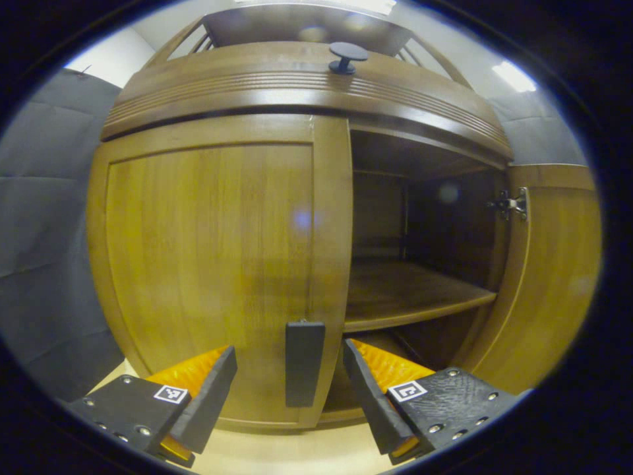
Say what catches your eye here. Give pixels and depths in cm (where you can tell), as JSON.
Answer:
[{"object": "round dark knob", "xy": [347, 54]}, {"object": "dark vertical handle", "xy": [303, 363], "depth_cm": 17.6}, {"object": "wooden shoe cabinet", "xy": [296, 86], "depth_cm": 18.3}, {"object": "shelf", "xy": [408, 297]}]

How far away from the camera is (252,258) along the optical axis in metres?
0.200

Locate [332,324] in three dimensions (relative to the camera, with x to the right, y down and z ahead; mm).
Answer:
(21, 109, 218)

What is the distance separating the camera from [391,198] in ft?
2.732

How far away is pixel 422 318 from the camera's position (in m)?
0.259

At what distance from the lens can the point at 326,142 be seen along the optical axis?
0.646 feet

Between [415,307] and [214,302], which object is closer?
[214,302]

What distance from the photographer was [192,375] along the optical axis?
0.081 meters

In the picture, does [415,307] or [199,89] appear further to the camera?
[415,307]

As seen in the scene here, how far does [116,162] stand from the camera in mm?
153

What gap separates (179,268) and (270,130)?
19.4cm

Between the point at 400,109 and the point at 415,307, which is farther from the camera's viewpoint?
the point at 415,307

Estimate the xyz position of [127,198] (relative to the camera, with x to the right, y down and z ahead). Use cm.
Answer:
(-21.3, -5.4, 16.6)

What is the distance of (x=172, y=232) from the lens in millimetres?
183

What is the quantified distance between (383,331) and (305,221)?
0.651 meters

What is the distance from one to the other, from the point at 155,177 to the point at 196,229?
0.086 meters

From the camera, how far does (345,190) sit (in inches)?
8.02

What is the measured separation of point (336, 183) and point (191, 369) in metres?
0.213
